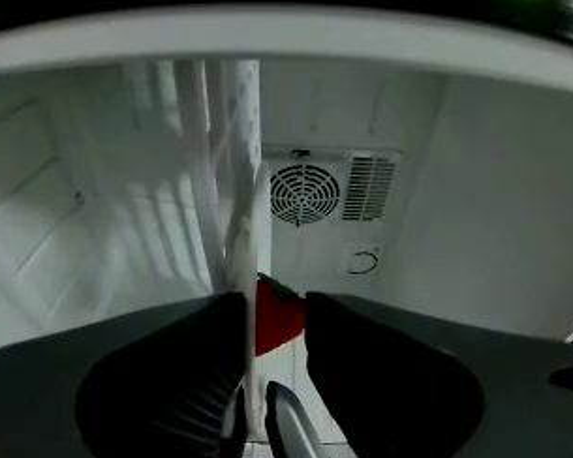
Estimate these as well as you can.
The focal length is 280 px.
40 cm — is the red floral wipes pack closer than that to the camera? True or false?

Red floral wipes pack not visible.

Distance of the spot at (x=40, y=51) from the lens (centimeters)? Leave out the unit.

3

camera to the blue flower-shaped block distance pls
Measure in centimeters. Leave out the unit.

Not in this picture.

